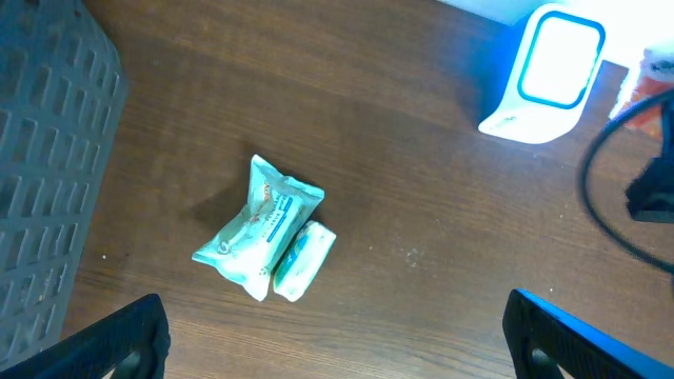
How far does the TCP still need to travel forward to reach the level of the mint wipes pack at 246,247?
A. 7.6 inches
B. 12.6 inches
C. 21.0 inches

A

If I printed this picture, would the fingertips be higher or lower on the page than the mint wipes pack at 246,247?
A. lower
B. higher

A

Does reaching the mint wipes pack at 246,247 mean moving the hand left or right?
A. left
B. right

A

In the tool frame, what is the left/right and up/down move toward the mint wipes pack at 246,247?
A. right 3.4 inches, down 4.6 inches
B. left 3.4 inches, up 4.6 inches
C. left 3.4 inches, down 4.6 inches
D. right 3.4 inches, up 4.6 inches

C

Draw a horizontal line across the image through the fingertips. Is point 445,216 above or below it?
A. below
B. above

B

